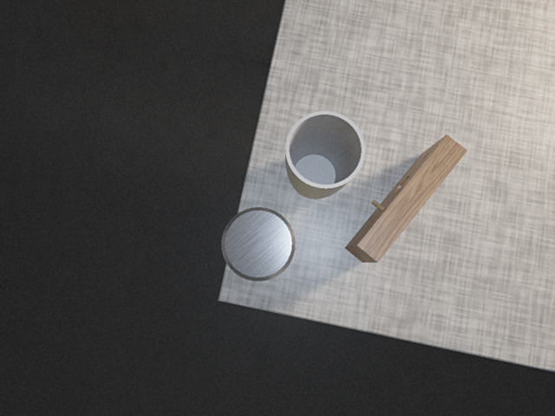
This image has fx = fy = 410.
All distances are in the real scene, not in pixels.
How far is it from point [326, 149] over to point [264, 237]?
about 15.9 cm

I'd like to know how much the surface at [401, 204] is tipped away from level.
about 0°

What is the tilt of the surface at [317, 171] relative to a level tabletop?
about 0°

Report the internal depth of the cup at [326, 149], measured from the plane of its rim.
about 12.1 cm

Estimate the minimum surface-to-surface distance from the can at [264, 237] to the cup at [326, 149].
about 3.7 cm

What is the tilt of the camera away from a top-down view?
about 8°

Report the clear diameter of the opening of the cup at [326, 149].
about 7.1 cm

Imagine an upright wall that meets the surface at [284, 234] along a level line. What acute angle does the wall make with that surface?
about 89°

